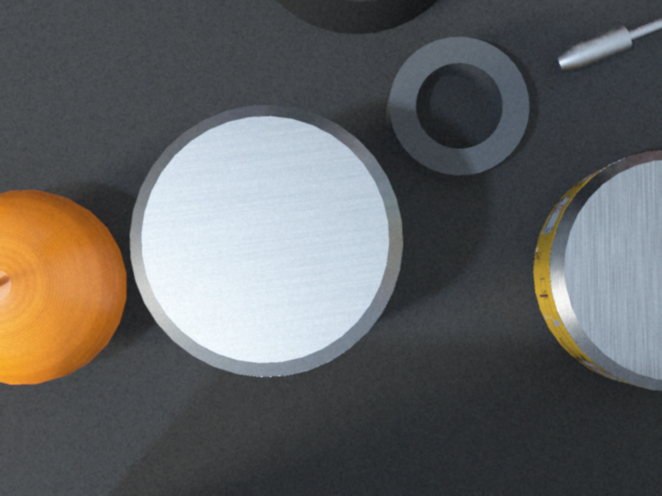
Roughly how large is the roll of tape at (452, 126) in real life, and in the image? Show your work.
True size: about 5.3 cm
Opposite edges: (435, 179), (481, 41)
Size in pixels = sqrt((481 - 435)^2 + (179 - 41)^2) = 145 px
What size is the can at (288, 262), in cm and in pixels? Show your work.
True size: about 7.3 cm
Opposite edges: (170, 145), (362, 336)
Size in pixels = sqrt((362 - 170)^2 + (336 - 145)^2) = 271 px
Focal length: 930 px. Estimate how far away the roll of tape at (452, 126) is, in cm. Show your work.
Depth = focal length * true size / size in pixels = 930 * 5.3 / 145 = 34.0 cm
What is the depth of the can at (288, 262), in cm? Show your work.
Depth = focal length * true size / size in pixels = 930 * 7.3 / 271 = 25.1 cm
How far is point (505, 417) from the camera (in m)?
0.355
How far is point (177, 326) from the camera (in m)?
0.247
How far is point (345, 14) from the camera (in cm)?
34.0
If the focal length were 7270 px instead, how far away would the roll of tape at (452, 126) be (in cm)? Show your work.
Depth = focal length * true size / size in pixels = 7270 * 5.3 / 145 = 265.7 cm
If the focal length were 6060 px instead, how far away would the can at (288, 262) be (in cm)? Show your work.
Depth = focal length * true size / size in pixels = 6060 * 7.3 / 271 = 163.2 cm
